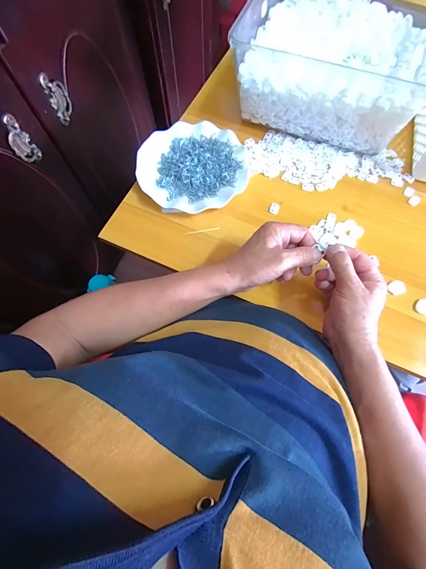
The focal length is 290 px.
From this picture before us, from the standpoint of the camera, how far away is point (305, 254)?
0.348 meters

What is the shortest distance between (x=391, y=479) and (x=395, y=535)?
4.8 centimetres

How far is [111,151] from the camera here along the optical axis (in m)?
0.709

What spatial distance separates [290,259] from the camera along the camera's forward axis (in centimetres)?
34.0

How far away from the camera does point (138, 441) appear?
172 millimetres

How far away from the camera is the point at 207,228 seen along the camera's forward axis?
46.0cm

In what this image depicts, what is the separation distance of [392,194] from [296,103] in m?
0.219

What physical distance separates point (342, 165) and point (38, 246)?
64.5 cm

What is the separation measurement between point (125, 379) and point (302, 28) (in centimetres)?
64.4

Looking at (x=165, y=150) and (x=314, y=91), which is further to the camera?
(x=165, y=150)

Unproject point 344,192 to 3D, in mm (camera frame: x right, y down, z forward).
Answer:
(222, -155, 482)

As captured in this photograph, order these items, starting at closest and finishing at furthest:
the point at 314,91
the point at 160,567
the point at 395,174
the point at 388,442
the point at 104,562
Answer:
the point at 104,562, the point at 160,567, the point at 388,442, the point at 314,91, the point at 395,174

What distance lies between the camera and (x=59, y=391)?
0.186 metres

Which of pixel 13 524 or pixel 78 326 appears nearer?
pixel 13 524

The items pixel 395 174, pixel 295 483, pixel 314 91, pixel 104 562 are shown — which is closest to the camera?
pixel 104 562

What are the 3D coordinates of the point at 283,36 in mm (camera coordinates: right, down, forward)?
(124, -434, 505)

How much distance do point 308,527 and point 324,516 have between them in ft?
0.057

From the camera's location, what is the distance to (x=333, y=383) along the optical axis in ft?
0.962

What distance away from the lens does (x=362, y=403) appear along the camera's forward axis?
31.1 centimetres

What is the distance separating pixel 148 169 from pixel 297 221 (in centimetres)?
26.4

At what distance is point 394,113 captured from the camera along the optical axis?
0.412 meters

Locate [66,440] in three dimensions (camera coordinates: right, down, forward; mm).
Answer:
(-81, 87, 160)

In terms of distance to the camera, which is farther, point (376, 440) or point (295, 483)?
point (376, 440)
